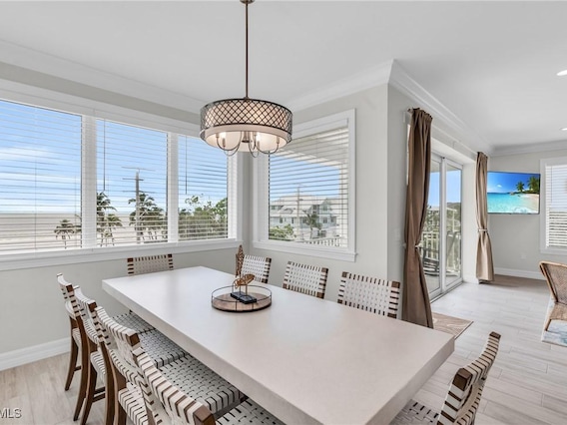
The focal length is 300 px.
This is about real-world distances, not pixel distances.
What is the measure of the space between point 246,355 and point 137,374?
43cm

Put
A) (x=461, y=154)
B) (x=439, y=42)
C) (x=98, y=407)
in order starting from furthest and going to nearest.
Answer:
(x=461, y=154)
(x=439, y=42)
(x=98, y=407)

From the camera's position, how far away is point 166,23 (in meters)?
2.18

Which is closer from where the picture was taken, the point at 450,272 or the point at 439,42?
the point at 439,42

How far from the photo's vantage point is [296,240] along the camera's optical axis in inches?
153

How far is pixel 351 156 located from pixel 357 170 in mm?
164

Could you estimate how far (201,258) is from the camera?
385 centimetres

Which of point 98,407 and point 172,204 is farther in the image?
point 172,204

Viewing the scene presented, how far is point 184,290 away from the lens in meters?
2.26

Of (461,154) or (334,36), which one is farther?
(461,154)

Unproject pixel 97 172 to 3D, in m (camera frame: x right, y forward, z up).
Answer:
(-1.92, 2.99, 0.42)

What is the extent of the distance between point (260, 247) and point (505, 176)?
5.67m

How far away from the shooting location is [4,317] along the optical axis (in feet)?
8.07

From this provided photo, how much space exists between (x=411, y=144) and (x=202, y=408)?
3210 mm

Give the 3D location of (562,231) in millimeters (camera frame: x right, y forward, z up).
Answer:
(5609, 6244, -392)

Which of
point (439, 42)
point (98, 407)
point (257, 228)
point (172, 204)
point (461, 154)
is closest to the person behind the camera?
point (98, 407)

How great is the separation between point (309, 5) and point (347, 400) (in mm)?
2272

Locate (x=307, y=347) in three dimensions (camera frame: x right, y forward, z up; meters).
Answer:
(0.11, 1.36, -0.62)

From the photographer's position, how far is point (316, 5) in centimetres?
203

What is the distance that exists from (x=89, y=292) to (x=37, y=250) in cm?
62

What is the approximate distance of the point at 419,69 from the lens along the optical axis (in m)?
2.97

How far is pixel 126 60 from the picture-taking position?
271cm

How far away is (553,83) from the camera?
3.34 meters
